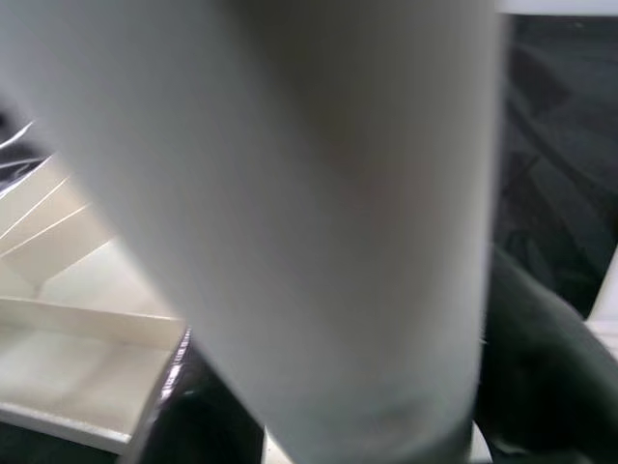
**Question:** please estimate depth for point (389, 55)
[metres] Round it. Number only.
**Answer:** 0.04

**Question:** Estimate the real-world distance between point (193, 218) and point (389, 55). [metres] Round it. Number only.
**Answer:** 0.03

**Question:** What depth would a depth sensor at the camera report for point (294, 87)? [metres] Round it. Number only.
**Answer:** 0.04

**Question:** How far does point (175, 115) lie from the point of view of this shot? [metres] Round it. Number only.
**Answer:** 0.05

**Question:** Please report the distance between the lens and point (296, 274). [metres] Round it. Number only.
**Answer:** 0.05

